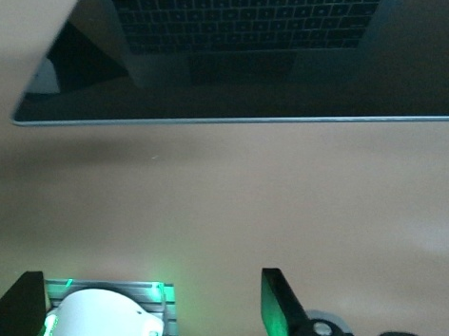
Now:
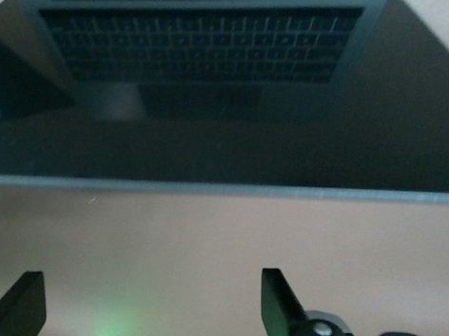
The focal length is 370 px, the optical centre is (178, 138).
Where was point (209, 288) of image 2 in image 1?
[254, 230]
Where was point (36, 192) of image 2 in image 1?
[105, 152]
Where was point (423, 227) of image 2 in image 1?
[440, 168]
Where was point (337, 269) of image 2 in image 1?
[365, 208]
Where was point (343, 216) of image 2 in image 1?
[371, 162]
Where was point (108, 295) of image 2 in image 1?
[166, 241]
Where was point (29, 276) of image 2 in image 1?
on the gripper
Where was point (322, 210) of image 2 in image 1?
[353, 157]
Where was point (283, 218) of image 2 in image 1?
[320, 166]
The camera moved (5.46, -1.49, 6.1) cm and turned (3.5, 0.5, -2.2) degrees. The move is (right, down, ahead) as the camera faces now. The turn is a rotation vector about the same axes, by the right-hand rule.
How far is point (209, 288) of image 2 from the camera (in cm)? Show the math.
Same point in image 1: (254, 230)
Lens distortion: small
Without the rotation = (254, 230) rotated by (-3.5, -0.5, 2.2) degrees = (248, 257)
Shift in x = 248 - 209 = 39 px
Pixels from centre = 248 - 178 = 70 px
Depth = (focal length × move right - pixels from centre × move ahead) / shift = (370 × 5.46 - 70 × 6.1) / 39 = (2020.2 - 427) / 39 = 1593.2 / 39 = 40.9 cm
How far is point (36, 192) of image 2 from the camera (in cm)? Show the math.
Same point in image 1: (105, 152)
Lens distortion: small
Without the rotation = (105, 152) rotated by (-3.5, -0.5, 2.2) degrees = (100, 172)
Shift in x = 100 - 36 = 64 px
Pixels from centre = 100 - 178 = -78 px
Depth = (focal length × move right - pixels from centre × move ahead) / shift = (370 × 5.46 - (-78) × 6.1) / 64 = (2020.2 - (-475.8)) / 64 = 2496 / 64 = 39.0 cm
